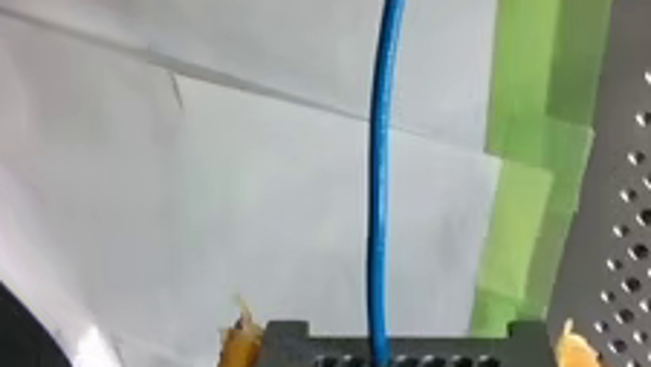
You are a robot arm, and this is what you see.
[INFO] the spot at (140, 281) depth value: 60.7 centimetres
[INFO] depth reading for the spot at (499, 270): 45.8 centimetres
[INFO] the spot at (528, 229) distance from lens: 43.9 centimetres
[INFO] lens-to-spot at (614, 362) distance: 45.0 centimetres
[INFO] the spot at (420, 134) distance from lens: 44.2 centimetres
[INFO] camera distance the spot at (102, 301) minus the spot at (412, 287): 14.9 centimetres
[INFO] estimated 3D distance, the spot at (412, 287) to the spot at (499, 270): 5.6 centimetres
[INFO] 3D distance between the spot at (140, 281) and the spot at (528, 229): 28.9 centimetres
